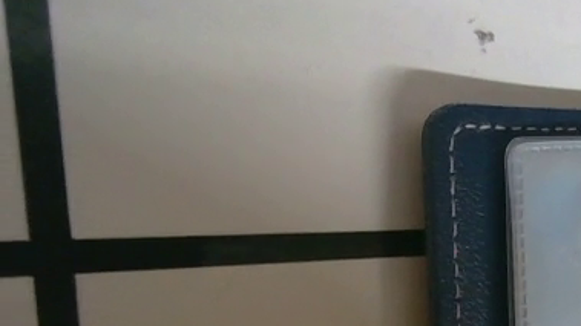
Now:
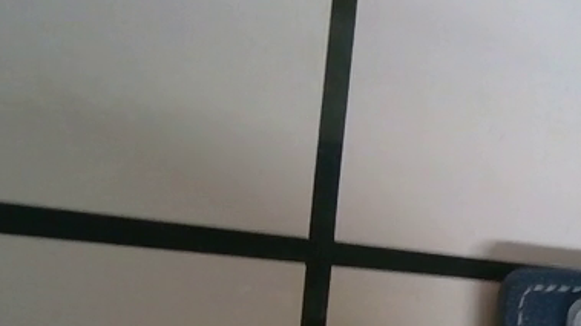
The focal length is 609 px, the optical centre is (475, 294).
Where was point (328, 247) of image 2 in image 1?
[65, 248]
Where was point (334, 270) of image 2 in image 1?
[81, 279]
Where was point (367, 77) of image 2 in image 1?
[78, 1]
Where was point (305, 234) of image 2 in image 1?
[23, 235]
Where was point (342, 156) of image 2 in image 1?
[61, 121]
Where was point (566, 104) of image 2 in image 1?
[396, 16]
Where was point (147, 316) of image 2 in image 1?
out of view
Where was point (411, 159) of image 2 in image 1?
[173, 114]
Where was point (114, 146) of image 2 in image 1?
out of view
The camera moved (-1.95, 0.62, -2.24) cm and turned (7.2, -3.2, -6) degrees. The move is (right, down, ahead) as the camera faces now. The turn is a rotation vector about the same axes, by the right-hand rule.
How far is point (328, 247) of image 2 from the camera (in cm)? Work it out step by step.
In image 1: (65, 248)
Lens distortion: too large to triangulate
Depth by eye ≈ 9.3 cm
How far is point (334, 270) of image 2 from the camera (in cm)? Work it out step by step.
In image 1: (81, 279)
Lens distortion: small
With the camera's turn undone = (81, 279) rotated by (-7.2, 3.2, 6) degrees = (127, 317)
Disparity in x = 127 - 334 = -207 px
Pixels from centre = 127 - 475 = -348 px
Depth = (focal length · move right - pixels from centre · move ahead) / disparity = (609 · (-1.95) - (-348) · (-2.24)) / (-207) = (-1187.55 - 779.52) / (-207) = -1967.07 / (-207) = 9.5 cm
